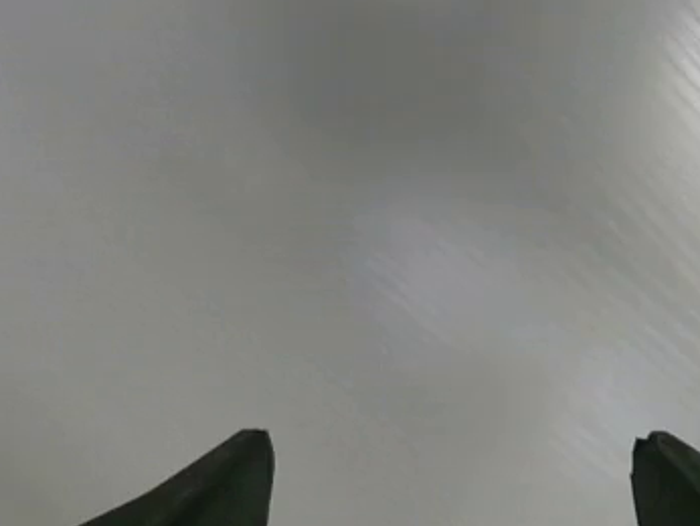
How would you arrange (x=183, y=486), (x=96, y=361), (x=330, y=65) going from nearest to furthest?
(x=183, y=486), (x=330, y=65), (x=96, y=361)

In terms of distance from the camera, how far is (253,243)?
284 mm

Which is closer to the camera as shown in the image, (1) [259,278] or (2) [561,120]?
(2) [561,120]

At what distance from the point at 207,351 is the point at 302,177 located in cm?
8.1

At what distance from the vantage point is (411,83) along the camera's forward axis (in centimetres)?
24.8

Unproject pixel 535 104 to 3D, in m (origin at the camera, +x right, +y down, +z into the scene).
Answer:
(0.056, -0.048, 0.240)

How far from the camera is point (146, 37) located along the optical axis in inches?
10.44

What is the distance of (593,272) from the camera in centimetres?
25.5

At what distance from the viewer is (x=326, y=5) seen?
24.6 centimetres

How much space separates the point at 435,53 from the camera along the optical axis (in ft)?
0.80

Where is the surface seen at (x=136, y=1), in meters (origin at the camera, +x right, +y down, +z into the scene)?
(-0.064, -0.079, 0.262)

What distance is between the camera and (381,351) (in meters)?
0.29

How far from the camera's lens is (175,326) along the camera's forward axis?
1.004ft

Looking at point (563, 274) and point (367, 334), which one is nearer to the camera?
point (563, 274)

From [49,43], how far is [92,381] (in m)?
0.13

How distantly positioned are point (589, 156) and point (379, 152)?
66 millimetres

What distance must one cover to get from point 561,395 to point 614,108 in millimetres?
102

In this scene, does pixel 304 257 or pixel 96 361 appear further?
pixel 96 361

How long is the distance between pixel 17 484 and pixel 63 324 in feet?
0.30

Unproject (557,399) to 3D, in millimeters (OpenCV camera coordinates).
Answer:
(74, 49, 276)

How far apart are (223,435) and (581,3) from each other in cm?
20.7

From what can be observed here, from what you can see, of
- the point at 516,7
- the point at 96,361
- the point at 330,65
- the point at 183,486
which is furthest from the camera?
the point at 96,361

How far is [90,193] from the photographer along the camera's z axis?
0.961 feet
